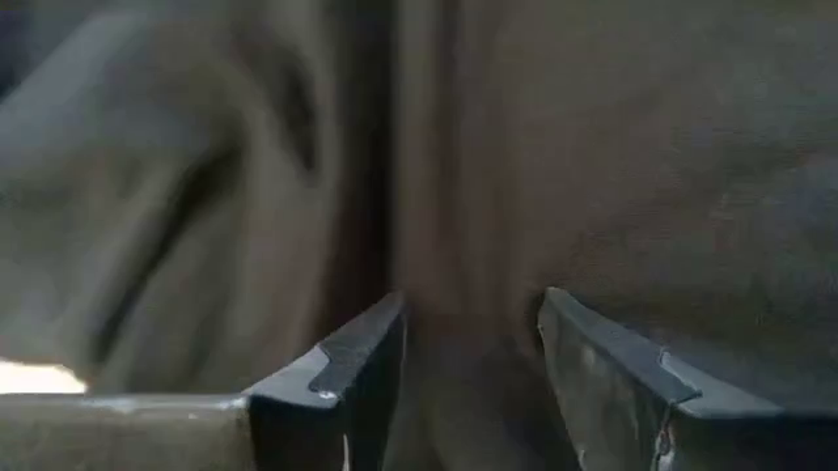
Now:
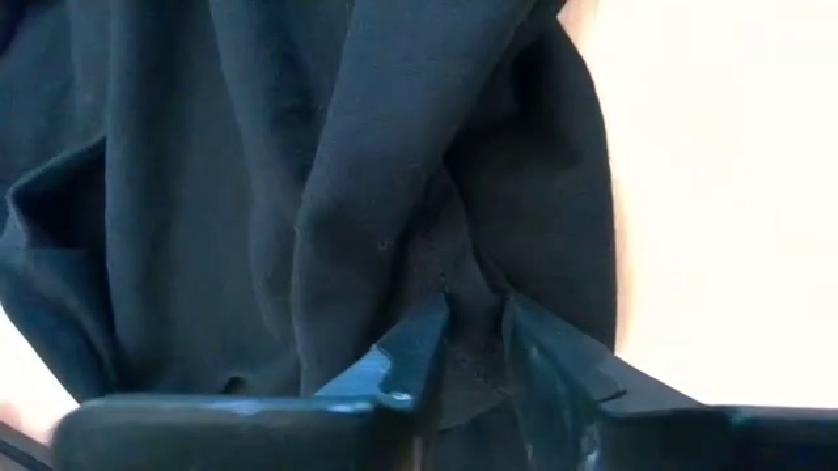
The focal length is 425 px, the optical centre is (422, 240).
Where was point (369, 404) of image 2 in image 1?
on the gripper
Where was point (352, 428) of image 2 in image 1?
on the gripper
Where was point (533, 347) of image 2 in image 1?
on the gripper
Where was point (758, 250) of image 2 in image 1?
out of view
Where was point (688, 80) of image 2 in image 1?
out of view
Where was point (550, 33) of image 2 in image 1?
out of view
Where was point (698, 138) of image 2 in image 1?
out of view
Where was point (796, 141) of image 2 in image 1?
out of view
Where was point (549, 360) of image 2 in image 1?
on the gripper
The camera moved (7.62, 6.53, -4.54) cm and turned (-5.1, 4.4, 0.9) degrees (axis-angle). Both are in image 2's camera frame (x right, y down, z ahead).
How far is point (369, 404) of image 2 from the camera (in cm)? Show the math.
In image 1: it moves with the camera, so can't triangulate
Depth ≈ 3.5 cm
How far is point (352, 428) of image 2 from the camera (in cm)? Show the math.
In image 1: it moves with the camera, so can't triangulate
Depth ≈ 3.5 cm
